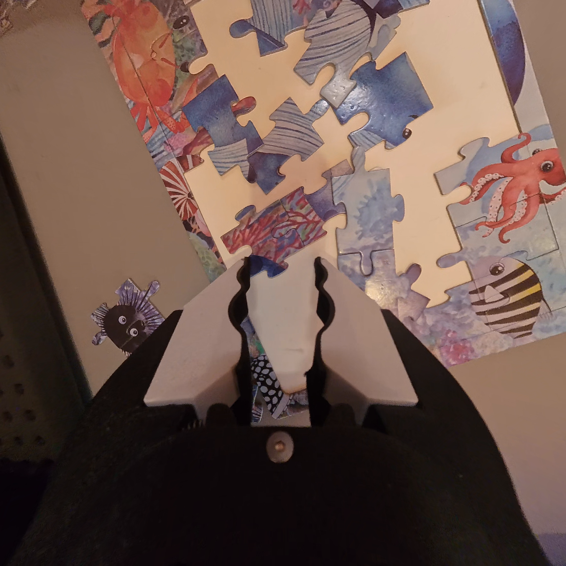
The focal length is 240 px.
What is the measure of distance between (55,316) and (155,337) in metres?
0.167

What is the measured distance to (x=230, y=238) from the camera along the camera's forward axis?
161 millimetres

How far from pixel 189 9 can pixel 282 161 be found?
104mm

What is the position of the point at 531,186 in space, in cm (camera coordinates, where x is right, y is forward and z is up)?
(14.0, 13.4, 5.5)

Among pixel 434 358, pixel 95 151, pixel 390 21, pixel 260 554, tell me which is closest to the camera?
pixel 260 554

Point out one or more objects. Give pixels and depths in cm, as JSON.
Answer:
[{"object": "octopus", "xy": [520, 183], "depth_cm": 13.4}, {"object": "striped fish", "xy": [502, 303], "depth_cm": 14.5}, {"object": "orange crab", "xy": [144, 61], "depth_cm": 15.0}]

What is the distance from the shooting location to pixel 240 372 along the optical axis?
0.071 meters

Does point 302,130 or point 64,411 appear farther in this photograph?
point 64,411

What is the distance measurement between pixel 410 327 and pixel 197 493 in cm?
14.9

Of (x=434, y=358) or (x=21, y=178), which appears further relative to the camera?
(x=21, y=178)

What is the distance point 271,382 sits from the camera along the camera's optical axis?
17.3cm

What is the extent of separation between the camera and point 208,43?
0.144 m

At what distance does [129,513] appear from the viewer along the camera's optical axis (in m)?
0.041

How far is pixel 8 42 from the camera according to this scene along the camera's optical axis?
0.520 ft

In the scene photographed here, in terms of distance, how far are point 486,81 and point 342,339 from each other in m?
0.165

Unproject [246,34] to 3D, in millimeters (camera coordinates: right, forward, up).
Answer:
(-22, 140, 147)

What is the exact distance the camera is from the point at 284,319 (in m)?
0.165

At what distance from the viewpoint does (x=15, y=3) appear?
0.154 meters
